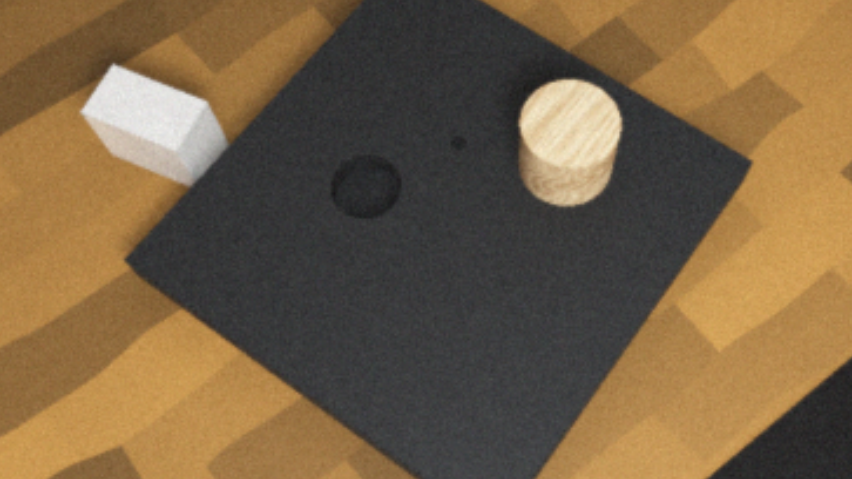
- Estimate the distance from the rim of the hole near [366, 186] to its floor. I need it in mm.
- ~13 mm
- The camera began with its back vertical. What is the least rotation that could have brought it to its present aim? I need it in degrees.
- ~65 deg
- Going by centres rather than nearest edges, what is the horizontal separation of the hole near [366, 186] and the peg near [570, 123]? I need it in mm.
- ~88 mm
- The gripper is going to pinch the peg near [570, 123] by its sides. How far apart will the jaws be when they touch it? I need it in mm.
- ~41 mm
